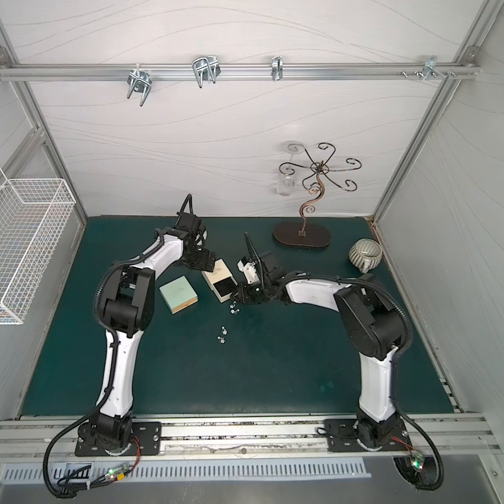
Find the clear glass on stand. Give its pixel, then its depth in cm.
(286, 177), 105.4 cm
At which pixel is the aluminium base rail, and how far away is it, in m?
(18, 439), 0.753 m
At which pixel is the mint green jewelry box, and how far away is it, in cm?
(179, 293), 97.7 cm
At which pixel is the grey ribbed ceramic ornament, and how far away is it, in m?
(366, 253), 1.111 m
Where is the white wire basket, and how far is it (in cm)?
(23, 224), 77.2 cm
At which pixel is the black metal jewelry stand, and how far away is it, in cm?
(301, 234), 116.9 cm
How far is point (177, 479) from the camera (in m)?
0.703
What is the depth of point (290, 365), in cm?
86.9
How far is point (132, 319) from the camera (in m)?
0.597
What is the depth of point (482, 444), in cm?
74.7
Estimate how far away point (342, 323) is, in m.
0.572
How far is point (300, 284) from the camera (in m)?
0.700
